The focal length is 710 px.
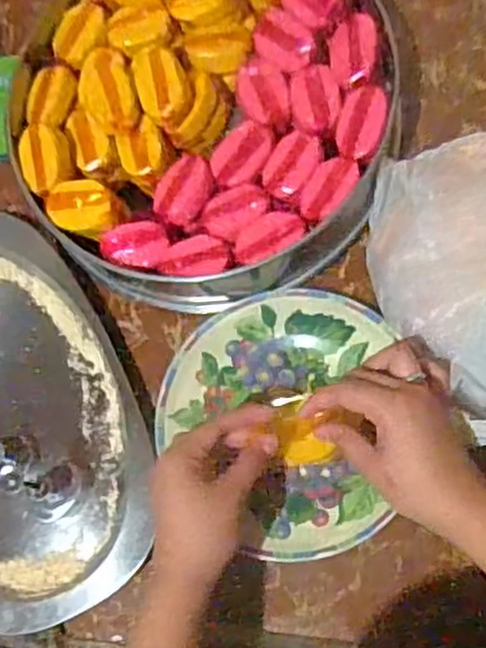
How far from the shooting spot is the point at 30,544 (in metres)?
0.556

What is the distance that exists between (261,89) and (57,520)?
0.369 metres

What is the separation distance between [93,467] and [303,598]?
7.75 inches

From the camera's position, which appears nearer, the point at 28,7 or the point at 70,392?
the point at 70,392

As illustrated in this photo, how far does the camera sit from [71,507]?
556 millimetres

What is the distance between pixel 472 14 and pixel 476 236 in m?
0.224

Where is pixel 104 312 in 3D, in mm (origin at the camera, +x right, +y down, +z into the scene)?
(-113, -4, 607)

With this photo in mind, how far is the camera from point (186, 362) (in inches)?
22.21

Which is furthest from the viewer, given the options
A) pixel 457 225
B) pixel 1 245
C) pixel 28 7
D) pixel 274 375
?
pixel 28 7

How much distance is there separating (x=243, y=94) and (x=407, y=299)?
0.205m

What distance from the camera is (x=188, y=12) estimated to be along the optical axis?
0.610m

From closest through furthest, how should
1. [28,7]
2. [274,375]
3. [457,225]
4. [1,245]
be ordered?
1. [457,225]
2. [274,375]
3. [1,245]
4. [28,7]

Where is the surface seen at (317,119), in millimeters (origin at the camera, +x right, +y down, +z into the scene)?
(58, -145, 571)

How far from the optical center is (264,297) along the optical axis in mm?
573

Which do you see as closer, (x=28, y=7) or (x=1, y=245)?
(x=1, y=245)

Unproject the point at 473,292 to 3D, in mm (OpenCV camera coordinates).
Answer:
(159, -18, 494)

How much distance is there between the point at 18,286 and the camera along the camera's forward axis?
62.8 cm

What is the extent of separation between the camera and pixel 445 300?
20.08 inches

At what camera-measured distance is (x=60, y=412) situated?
1.928ft

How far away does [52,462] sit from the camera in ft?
1.857

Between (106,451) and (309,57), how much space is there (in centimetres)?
33.7

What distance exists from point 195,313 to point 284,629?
258 millimetres
